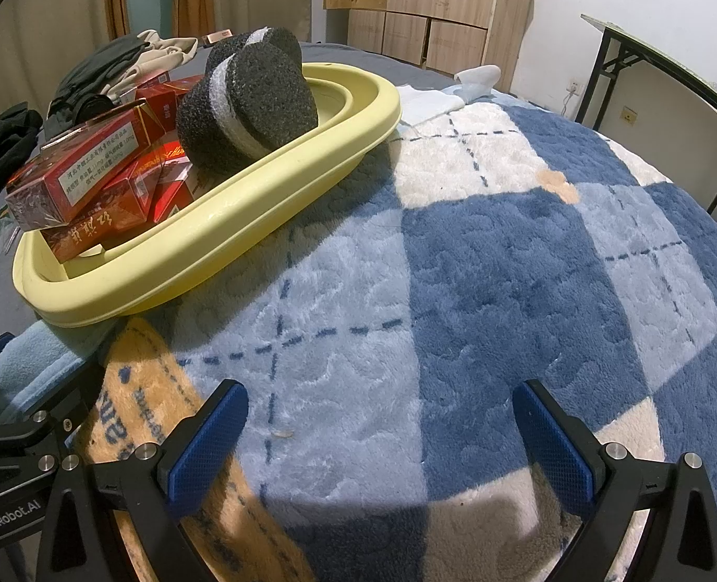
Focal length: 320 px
Query: Measure the straight-line distance from point (378, 296) to point (409, 26). [inches] Round it. Leave out the unit.
Result: 77
Query: Camera distance of the blue checked fleece blanket near (507, 274) (inches)? Round it. Leave out the unit.
Result: 5
Query: Let me know the depth of point (610, 456). [inches] Round it. Leave out the unit.
Result: 2
Query: How far away does point (554, 44) sit from the point where this was shot (inches)? Round it. Leave out the unit.
Result: 45
Query: How far away does point (220, 44) sit from the point where this was shot (inches)? Round it. Leave out the unit.
Result: 7
Query: Is point (378, 296) in excess of 10 in from the lens? Return a boolean.
Result: false
Query: Checking: how far is point (448, 298) from my camera right now (inches)? Round it. Leave out the unit.
Result: 5
